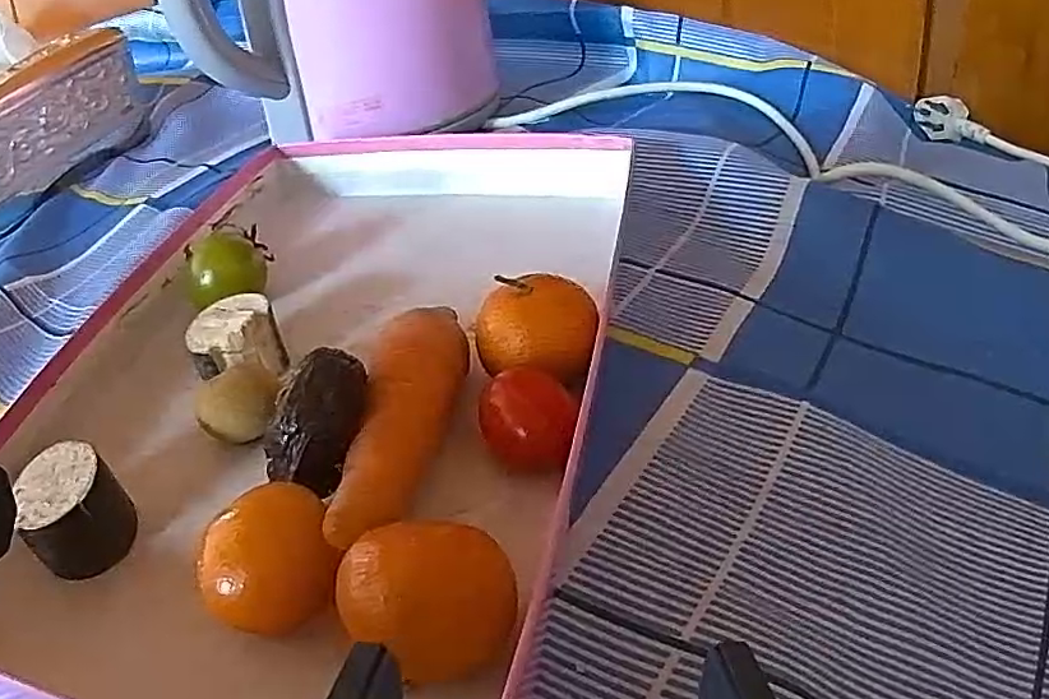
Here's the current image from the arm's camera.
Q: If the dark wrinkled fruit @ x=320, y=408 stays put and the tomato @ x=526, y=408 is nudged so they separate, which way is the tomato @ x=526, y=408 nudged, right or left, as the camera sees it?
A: Right.
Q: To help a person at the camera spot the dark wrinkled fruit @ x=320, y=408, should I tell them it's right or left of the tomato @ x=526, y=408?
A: Left.
